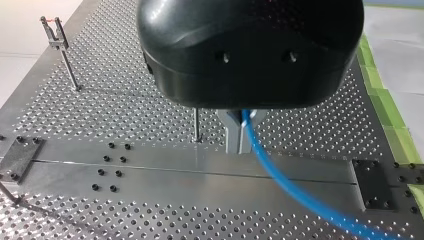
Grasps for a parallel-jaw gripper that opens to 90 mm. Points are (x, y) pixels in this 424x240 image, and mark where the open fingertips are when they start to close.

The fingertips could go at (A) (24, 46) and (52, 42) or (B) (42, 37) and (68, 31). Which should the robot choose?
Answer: B

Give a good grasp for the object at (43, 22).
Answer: [[41, 34], [67, 32]]

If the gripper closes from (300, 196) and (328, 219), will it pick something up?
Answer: No

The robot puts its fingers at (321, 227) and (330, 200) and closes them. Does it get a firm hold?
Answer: No

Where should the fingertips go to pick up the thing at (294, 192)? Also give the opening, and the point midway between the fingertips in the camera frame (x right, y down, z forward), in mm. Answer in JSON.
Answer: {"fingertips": [[288, 203], [300, 186]], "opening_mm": 42, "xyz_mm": [132, 109, 511]}

